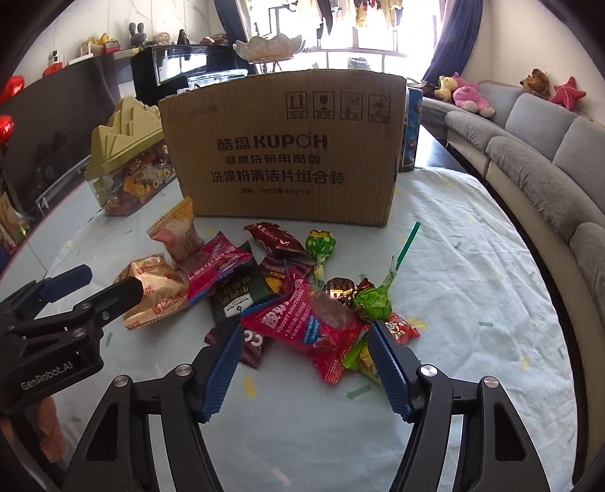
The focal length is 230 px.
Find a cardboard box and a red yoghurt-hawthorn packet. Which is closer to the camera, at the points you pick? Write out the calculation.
Cardboard box: at (309, 144), depth ≈ 17.5 cm
Red yoghurt-hawthorn packet: at (307, 320), depth ≈ 12.3 cm
Compare the depths: 12.3 < 17.5
Closer: red yoghurt-hawthorn packet
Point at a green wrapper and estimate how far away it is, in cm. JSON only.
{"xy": [320, 243], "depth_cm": 18.6}
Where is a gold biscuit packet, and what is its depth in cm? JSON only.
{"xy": [165, 286], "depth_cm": 15.3}
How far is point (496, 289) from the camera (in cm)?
16.1
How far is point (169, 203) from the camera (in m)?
0.29
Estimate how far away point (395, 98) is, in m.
0.13
